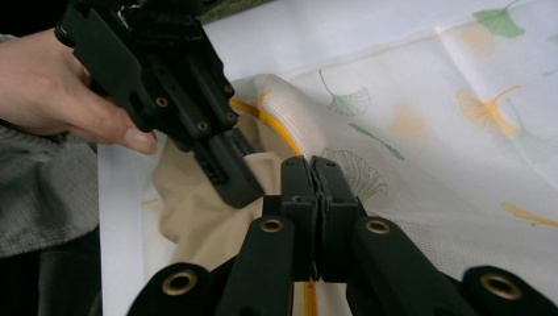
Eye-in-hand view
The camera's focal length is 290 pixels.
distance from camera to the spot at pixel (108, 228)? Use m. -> 0.257
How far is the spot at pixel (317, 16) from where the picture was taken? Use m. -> 0.328
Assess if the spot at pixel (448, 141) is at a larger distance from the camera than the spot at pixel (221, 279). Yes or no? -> yes
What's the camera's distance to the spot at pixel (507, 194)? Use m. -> 0.221
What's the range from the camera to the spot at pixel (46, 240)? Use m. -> 0.335
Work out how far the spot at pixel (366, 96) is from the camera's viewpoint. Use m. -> 0.275
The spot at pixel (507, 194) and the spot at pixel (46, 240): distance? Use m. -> 0.472
